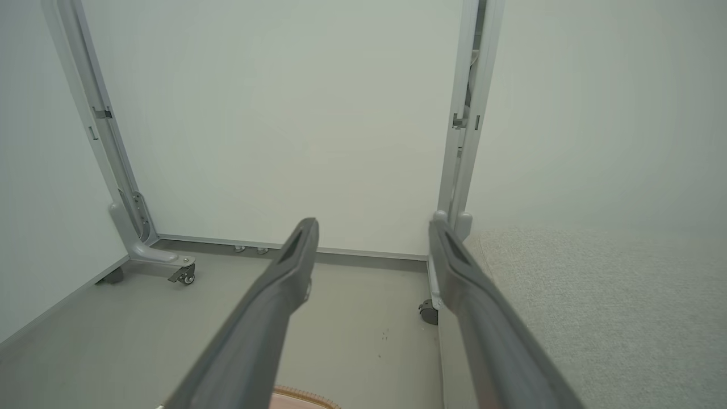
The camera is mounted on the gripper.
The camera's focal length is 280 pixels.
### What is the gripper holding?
Nothing, it is empty.

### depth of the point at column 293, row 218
86.2 cm

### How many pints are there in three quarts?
There are six pints in three quarts.

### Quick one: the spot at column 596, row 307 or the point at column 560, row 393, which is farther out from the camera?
The spot at column 596, row 307

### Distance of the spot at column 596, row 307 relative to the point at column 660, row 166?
61.7 cm

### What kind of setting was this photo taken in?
It is an indoor space with a plain grey floor, closed off by large panels on wheeled stands.

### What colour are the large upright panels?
The large upright panels are white.

